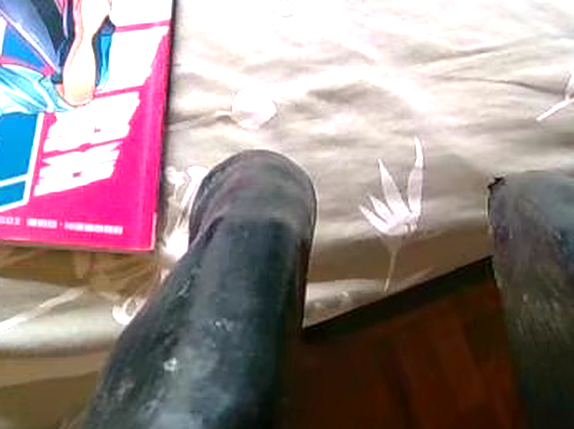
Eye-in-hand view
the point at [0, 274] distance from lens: 24.7 cm
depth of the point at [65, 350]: 26.1 cm
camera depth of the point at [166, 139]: 27.8 cm
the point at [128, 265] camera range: 26.6 cm
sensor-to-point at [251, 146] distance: 29.3 cm
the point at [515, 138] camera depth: 35.4 cm
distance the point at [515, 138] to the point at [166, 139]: 19.2 cm
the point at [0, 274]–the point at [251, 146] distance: 11.0 cm
